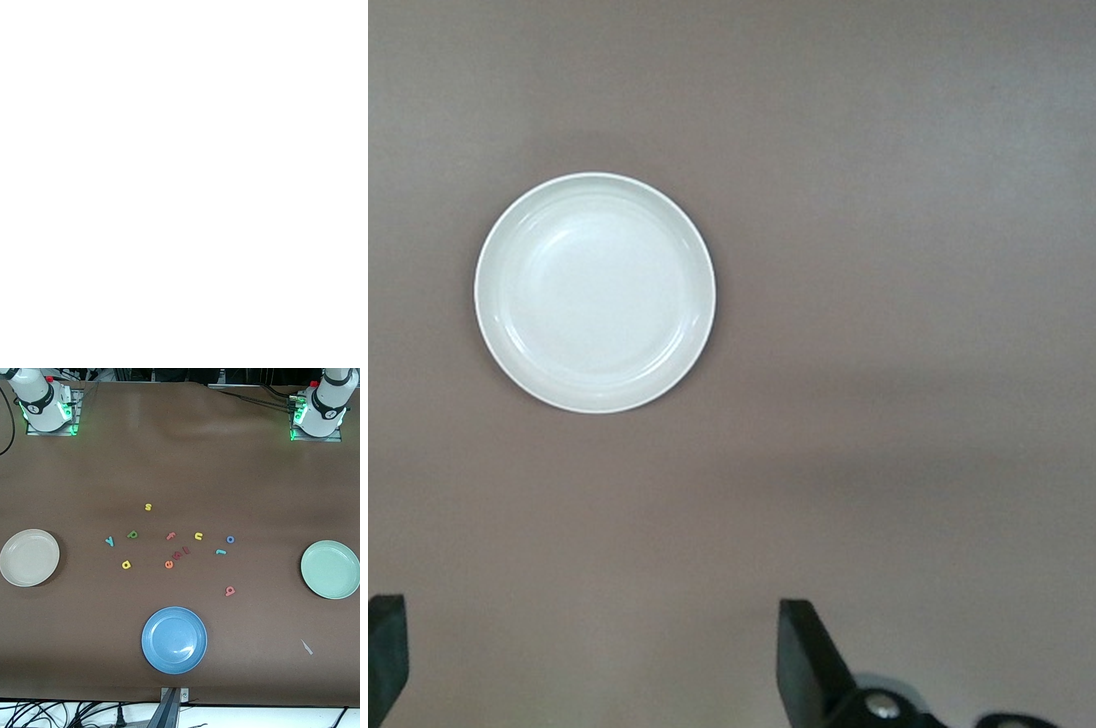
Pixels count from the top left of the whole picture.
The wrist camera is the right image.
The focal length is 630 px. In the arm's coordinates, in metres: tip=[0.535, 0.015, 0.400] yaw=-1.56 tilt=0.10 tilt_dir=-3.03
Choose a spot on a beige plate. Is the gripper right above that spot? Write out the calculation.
Beige plate: pixel (597, 293)
Where the gripper would land: (617, 354)
Offset right in the picture: about -0.016 m
Offset up in the picture: about 0.053 m
Picture right, in the arm's axes = (cos(yaw), sin(yaw)) = (cos(-1.56), sin(-1.56)) = (0.011, -1.000)
Picture up, in the arm's axes = (-sin(yaw), cos(yaw)) = (1.000, 0.011)
Move = offset right * picture right + offset up * picture up = -0.016 * (0.011, -1.000) + 0.053 * (1.000, 0.011) = (0.053, 0.017) m
New position = tip + move = (0.535, 0.015) + (0.053, 0.017) = (0.588, 0.032) m
Length of the move = sqrt(0.053^2 + 0.017^2) = 0.056 m
Lined up (within 0.02 m)? 0.056 >= 0.02, so no
